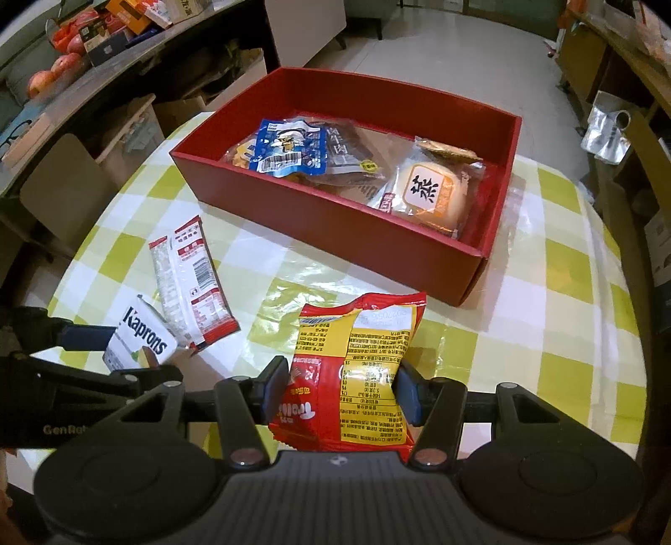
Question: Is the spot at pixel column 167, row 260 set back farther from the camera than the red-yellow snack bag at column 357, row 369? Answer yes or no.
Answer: yes

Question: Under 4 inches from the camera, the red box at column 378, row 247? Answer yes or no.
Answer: no

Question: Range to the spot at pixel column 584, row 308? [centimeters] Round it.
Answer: The camera is 20 centimeters from the spot at pixel column 584, row 308.

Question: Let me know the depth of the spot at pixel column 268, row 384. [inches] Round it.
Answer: Maybe 4 inches.

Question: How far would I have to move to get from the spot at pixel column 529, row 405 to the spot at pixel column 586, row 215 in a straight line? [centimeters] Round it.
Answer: My estimate is 31 centimeters.

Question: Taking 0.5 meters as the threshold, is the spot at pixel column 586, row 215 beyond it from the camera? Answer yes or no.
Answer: no

